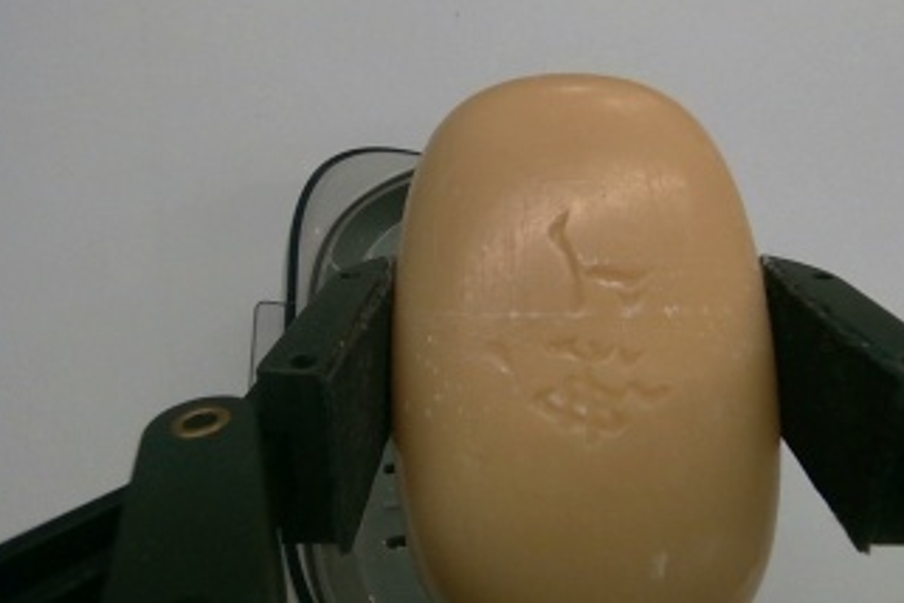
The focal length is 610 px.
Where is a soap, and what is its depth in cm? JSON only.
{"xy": [584, 390], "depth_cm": 7.8}
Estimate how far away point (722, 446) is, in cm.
7.8
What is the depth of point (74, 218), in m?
0.205
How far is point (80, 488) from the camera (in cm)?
16.4
